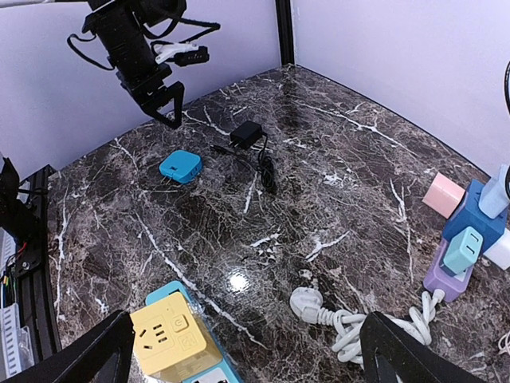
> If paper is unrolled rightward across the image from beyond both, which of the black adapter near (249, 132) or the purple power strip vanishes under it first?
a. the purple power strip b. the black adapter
b.
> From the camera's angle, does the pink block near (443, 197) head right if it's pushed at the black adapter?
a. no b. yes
a.
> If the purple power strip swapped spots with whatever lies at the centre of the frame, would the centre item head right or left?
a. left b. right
b.
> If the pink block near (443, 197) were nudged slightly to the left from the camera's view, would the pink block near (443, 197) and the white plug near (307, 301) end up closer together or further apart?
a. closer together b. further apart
a.
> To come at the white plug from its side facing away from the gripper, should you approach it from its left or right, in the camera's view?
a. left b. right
b.
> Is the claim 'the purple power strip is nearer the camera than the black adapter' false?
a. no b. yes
a.
